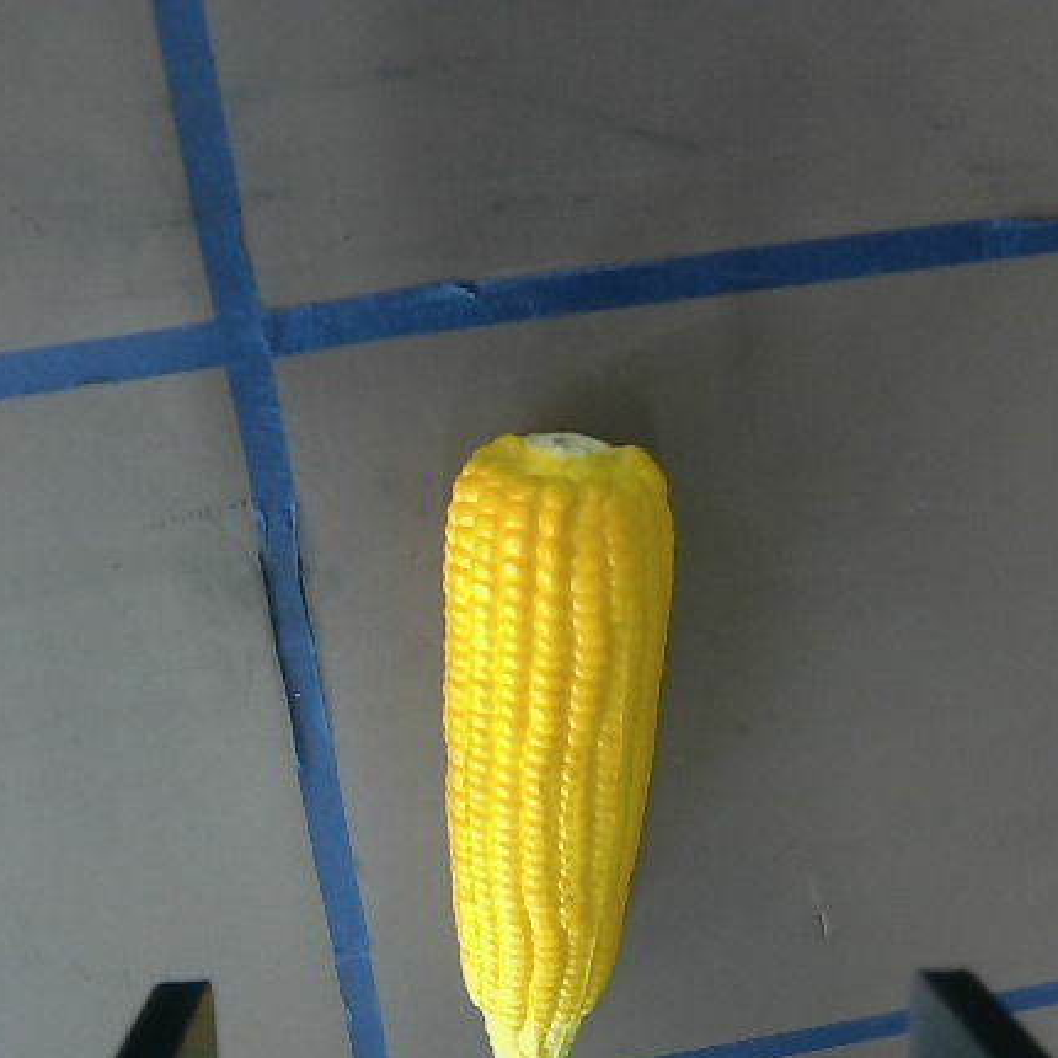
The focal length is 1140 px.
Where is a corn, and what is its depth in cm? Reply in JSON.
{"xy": [559, 517], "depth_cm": 23.5}
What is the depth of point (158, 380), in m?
0.254
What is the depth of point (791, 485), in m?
0.284
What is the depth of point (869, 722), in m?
0.314
